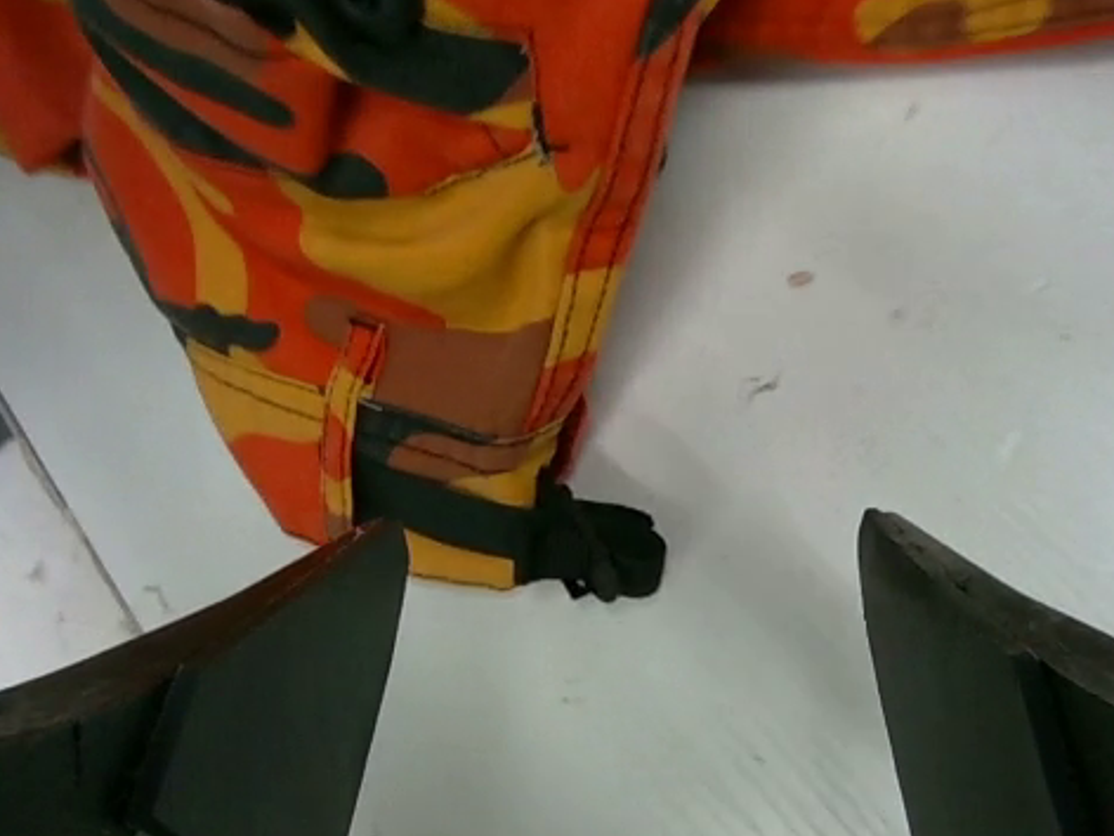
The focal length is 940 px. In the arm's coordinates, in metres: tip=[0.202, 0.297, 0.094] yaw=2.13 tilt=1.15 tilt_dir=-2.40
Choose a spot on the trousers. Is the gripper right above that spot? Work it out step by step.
Trousers: at (449, 227)
Going straight down, the gripper lands at: (751, 569)
Offset right in the image ≈ -0.036 m
Offset up in the image ≈ 0.061 m
Image right, in the arm's axes = (cos(yaw), sin(yaw)) = (cos(2.13), sin(2.13)) = (-0.531, 0.848)
Image up, in the arm's axes = (-sin(yaw), cos(yaw)) = (-0.848, -0.531)
Move = offset right × image right + offset up × image up = -0.036 × (-0.531, 0.848) + 0.061 × (-0.848, -0.531) = (-0.033, -0.063) m
Target = tip + move = (0.202, 0.297) + (-0.033, -0.063) = (0.169, 0.234) m
Length of the move = √((-0.033)² + (-0.063)²) = 0.071 m
Lined up (within 0.02 m)? 0.071 ≥ 0.02, so no
